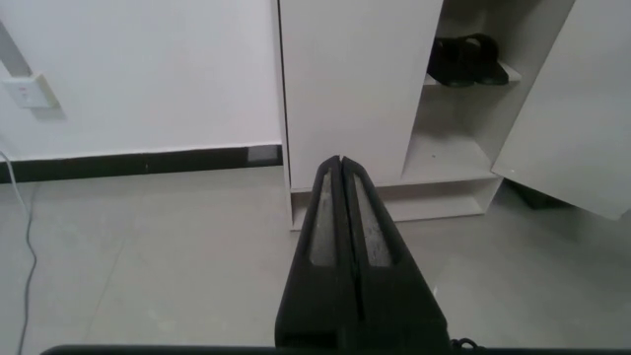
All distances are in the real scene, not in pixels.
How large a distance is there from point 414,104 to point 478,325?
440 mm

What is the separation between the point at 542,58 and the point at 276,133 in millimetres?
592

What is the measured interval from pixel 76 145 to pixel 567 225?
1.252 metres

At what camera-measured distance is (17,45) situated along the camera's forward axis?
65.5cm

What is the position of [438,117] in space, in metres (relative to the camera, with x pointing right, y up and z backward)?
(0.335, 0.172, -0.866)

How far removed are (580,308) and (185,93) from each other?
96.6cm

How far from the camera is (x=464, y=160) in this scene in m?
0.747

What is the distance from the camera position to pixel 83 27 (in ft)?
2.120

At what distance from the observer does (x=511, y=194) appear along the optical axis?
856mm

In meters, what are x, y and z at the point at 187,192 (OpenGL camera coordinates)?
(-0.330, -0.029, -0.847)

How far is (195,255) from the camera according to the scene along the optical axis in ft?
2.336

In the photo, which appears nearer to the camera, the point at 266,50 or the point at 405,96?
the point at 405,96

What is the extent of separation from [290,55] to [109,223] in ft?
2.046

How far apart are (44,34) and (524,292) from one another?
1112mm

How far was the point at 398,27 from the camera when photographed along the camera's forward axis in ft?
1.521

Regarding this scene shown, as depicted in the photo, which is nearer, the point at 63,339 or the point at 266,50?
the point at 63,339

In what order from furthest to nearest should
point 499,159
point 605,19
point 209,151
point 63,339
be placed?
1. point 209,151
2. point 499,159
3. point 63,339
4. point 605,19

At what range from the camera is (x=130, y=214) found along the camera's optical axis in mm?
797

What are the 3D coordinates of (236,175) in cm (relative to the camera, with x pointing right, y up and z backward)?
(-21.4, 1.9, -89.3)

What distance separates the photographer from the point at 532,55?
22.92 inches

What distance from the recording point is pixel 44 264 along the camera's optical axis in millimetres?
698

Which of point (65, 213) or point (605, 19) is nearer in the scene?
point (605, 19)

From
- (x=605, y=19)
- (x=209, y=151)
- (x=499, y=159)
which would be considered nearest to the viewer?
(x=605, y=19)
